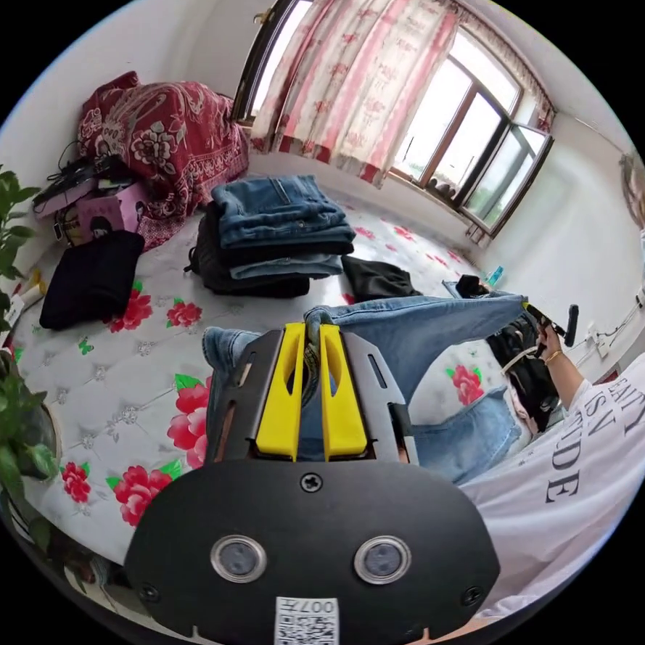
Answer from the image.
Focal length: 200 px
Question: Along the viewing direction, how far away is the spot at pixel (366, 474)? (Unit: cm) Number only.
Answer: 4.8

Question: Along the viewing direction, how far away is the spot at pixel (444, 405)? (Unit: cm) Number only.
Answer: 55.3

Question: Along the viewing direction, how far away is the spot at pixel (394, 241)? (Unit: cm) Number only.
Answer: 138.7

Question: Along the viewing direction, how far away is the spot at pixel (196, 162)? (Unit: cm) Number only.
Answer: 64.2

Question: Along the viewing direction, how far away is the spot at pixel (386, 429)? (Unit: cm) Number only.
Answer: 6.6

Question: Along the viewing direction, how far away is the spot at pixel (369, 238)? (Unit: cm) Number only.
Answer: 122.3

